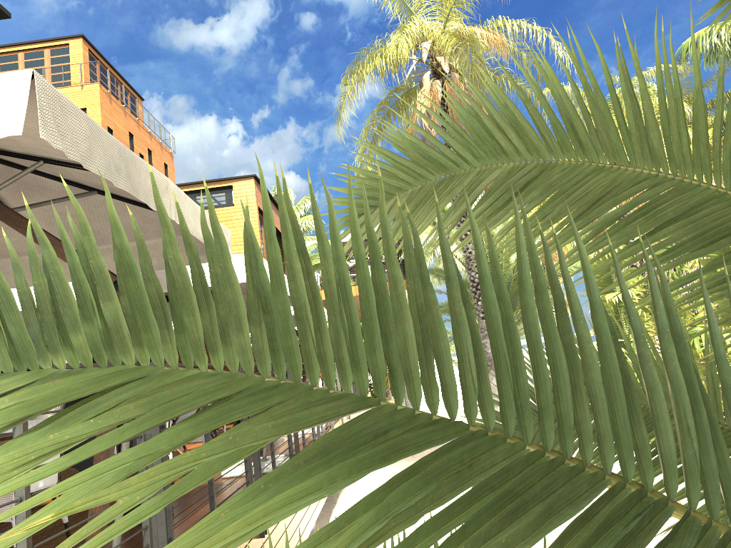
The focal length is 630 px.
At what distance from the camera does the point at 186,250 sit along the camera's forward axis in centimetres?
78

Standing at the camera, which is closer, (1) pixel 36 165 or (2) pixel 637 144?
(2) pixel 637 144

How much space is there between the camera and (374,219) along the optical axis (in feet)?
6.55

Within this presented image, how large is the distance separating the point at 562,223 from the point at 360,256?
797 mm

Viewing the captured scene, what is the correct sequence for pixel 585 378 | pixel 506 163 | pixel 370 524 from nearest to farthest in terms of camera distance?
pixel 370 524, pixel 585 378, pixel 506 163

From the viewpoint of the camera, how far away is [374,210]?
203 centimetres

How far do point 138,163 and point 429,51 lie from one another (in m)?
15.7

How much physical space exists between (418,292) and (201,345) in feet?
0.80

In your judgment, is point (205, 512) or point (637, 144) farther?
point (205, 512)

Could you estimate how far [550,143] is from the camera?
1480 mm

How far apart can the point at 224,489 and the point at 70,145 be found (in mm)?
3891

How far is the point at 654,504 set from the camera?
0.51 m

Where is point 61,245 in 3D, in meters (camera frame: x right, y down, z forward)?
(-1.47, -0.08, 3.05)

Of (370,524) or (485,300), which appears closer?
(370,524)

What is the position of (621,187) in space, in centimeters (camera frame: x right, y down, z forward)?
(53, -15, 131)

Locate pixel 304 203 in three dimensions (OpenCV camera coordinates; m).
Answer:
(-4.29, -4.15, 44.54)

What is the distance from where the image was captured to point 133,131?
107 feet

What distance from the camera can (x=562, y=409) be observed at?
59cm

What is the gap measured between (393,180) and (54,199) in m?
2.42

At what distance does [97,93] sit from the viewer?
95.3ft

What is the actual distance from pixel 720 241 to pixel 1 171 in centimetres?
357

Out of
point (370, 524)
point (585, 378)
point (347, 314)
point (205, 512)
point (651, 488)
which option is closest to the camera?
point (370, 524)

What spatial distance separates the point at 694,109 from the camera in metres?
1.24
